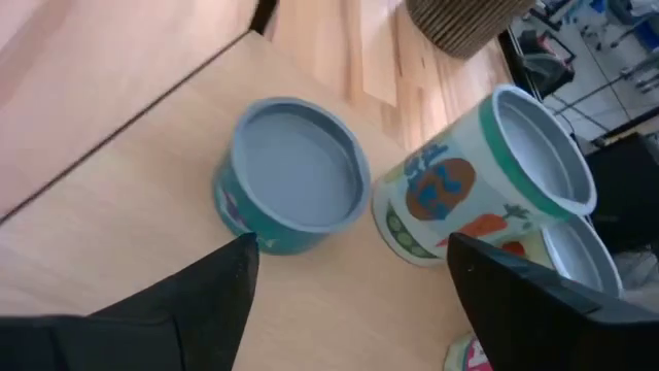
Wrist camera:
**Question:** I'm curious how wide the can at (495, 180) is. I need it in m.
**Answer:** around 0.058 m

